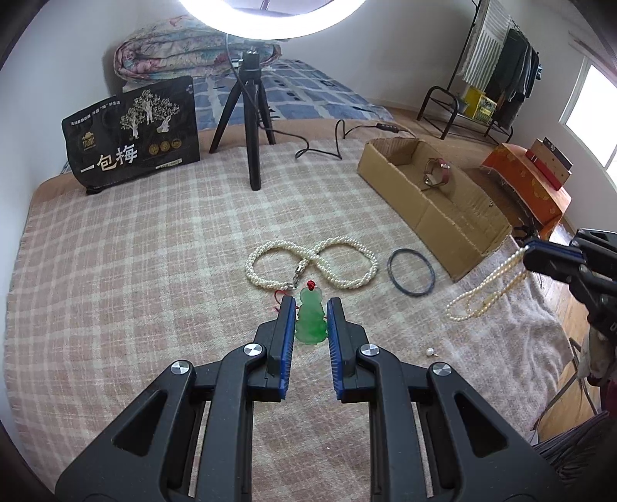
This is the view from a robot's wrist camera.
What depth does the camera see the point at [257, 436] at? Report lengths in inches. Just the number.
6
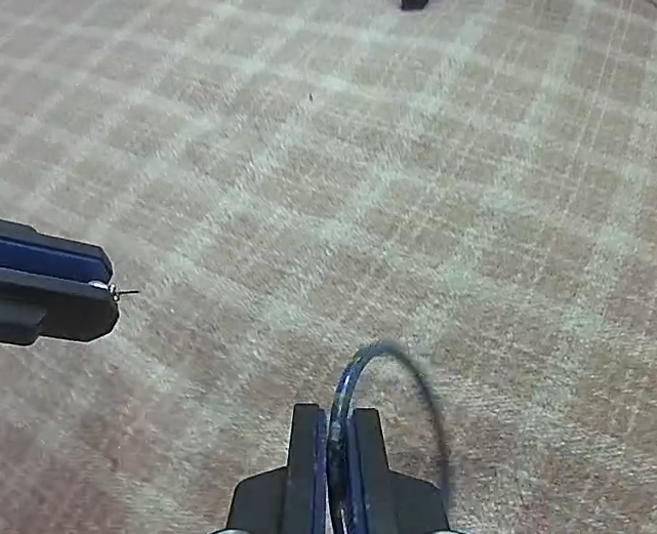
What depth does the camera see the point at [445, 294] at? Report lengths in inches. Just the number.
9
